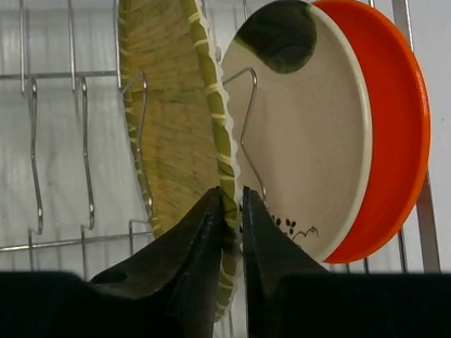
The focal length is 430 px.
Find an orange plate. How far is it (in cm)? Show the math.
Location: (388, 64)
Opposite edges: (369, 7), (381, 246)
Span in pixels = sqrt((381 - 369)^2 + (246 - 7)^2) = 239 px
Real span ≈ 11.7 cm
Depth = focal length * real span / span in pixels = 430 * 11.7 / 239 = 21.1 cm
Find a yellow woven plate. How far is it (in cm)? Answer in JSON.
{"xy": [189, 145], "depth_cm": 21.3}
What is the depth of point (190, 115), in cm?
20.6
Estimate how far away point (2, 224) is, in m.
0.284
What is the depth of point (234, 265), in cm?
14.5
